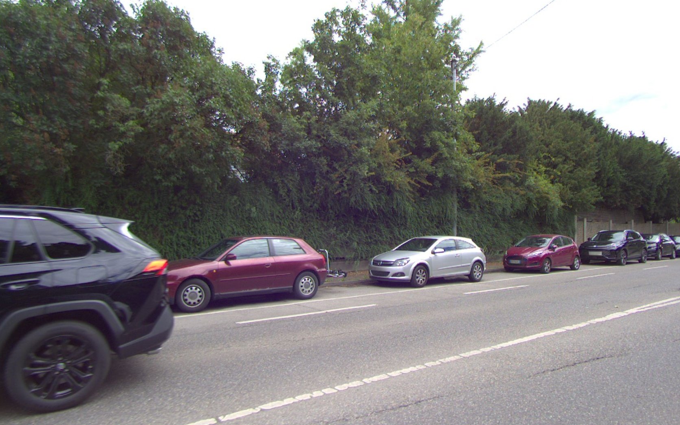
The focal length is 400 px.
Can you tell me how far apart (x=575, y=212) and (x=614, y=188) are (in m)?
6.51

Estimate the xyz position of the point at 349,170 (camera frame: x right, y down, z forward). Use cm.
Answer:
(32, -128, 1299)

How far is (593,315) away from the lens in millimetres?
6786

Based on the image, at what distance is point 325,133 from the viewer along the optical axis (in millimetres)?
12768

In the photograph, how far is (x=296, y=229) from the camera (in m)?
12.8

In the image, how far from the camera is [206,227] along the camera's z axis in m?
11.2

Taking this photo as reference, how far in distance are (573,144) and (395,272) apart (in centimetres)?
1822

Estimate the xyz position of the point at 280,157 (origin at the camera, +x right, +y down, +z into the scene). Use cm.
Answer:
(-181, -161, 1220)

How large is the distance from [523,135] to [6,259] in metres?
20.3

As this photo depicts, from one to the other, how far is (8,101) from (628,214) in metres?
37.6

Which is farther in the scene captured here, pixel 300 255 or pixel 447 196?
pixel 447 196

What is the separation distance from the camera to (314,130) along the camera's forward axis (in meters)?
12.9

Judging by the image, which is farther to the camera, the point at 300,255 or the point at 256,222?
the point at 256,222

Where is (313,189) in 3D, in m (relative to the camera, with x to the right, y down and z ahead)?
(-0.85, -0.70, 12.62)

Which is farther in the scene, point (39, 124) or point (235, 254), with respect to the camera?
point (39, 124)

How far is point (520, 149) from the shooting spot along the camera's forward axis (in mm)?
19687

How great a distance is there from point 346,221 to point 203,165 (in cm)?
582

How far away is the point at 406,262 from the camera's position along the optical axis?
11.1m

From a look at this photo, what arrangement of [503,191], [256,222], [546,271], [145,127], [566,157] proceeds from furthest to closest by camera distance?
1. [566,157]
2. [503,191]
3. [546,271]
4. [256,222]
5. [145,127]

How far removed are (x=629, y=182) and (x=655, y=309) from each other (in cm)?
2618

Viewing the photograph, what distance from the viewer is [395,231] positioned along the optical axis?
15140 millimetres

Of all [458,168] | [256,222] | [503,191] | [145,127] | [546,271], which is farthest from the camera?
[503,191]

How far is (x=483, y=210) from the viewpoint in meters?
18.6
